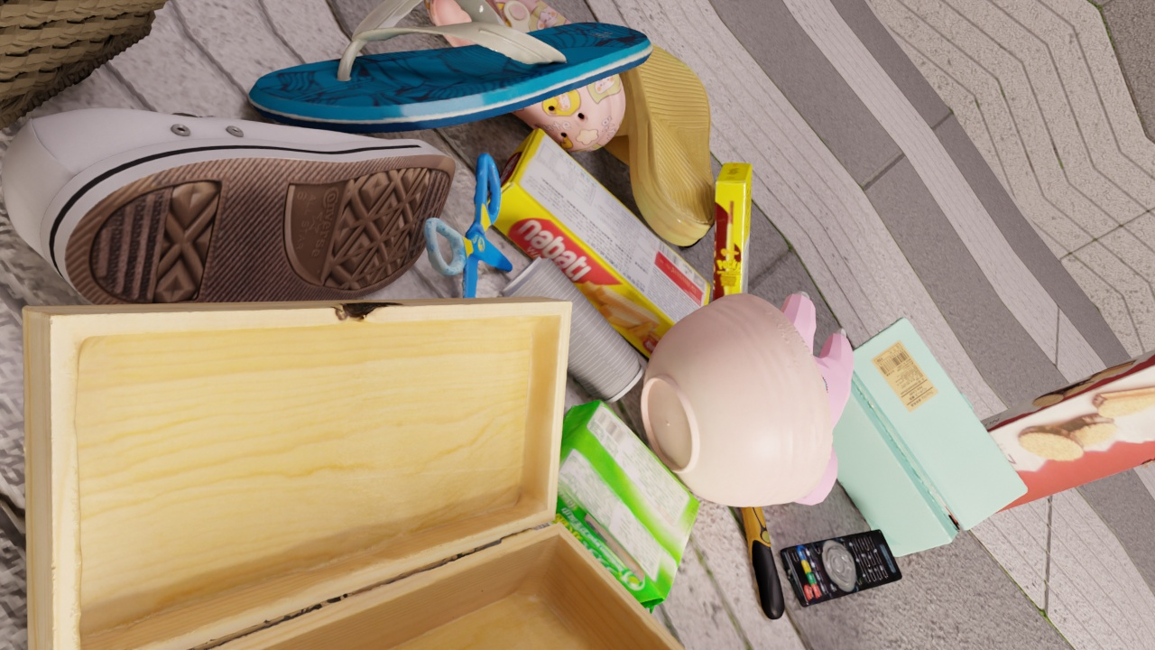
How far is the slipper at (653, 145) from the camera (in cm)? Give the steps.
Opposite edges: (658, 45), (668, 242)
True size parallel to the image plane ≈ 18.2 cm
Apparent size = √((668 - 658)² + (242 - 45)²) = 197 px
Focal length ≈ 830 px
Depth = focal length × true size / apparent size = 830 × 18.2 / 197 = 76.7 cm
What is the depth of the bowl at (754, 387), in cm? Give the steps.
Opposite edges: (741, 293), (741, 507)
True size parallel to the image plane ≈ 14.5 cm
Apparent size = 507 - 293 = 214 px
Depth = focal length × true size / apparent size = 830 × 14.5 / 214 = 56.2 cm
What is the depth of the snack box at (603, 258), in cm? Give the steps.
Opposite edges: (503, 165), (677, 321)
True size parallel to the image plane ≈ 18.3 cm
Apparent size = √((677 - 503)² + (321 - 165)²) = 234 px
Depth = focal length × true size / apparent size = 830 × 18.3 / 234 = 64.9 cm
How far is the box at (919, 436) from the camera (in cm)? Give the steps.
Opposite edges: (855, 349), (977, 525)
True size parallel to the image plane ≈ 19.0 cm
Apparent size = √((977 - 855)² + (525 - 349)²) = 214 px
Depth = focal length × true size / apparent size = 830 × 19.0 / 214 = 73.7 cm
